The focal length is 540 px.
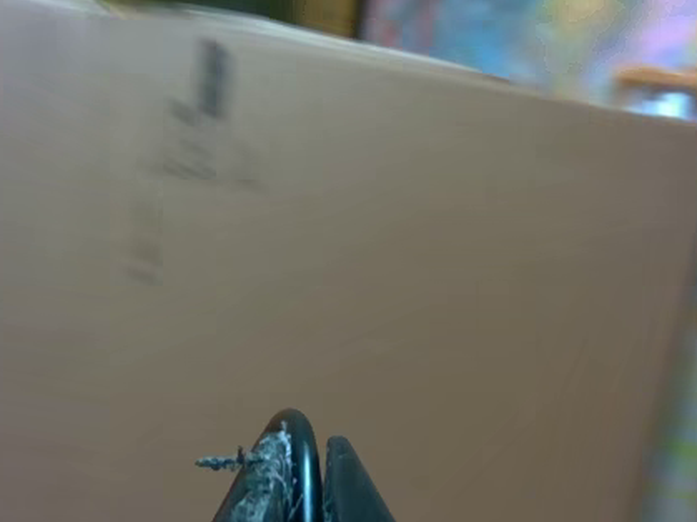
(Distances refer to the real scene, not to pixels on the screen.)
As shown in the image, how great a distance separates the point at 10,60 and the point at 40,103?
1.06 inches

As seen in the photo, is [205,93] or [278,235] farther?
[278,235]

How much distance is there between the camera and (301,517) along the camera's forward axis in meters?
0.074

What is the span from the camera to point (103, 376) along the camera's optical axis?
0.336m

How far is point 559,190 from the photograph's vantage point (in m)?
0.398

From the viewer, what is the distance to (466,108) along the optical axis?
0.365 metres

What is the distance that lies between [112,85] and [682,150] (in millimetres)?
412

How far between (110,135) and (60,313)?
0.373 ft

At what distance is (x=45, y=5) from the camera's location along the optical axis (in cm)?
28.8

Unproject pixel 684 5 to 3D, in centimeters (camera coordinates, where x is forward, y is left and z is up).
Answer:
(52.7, -31.8, 24.2)

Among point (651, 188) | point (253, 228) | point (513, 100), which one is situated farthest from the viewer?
point (651, 188)

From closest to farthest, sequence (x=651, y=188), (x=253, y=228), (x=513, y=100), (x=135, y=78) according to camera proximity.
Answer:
(x=135, y=78), (x=253, y=228), (x=513, y=100), (x=651, y=188)

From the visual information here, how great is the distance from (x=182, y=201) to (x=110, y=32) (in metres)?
0.103

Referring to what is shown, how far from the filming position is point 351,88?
34.0 cm

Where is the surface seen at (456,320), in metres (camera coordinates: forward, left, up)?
(0.392, -0.077, -0.042)

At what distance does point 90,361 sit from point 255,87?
200 mm

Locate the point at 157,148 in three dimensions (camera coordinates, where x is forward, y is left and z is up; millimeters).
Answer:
(316, 114, 67)

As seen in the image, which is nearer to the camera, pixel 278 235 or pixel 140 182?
pixel 140 182

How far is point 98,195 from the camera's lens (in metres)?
0.314

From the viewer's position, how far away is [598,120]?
1.312 feet

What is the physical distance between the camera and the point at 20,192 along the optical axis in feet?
0.998

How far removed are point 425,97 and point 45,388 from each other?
306 millimetres
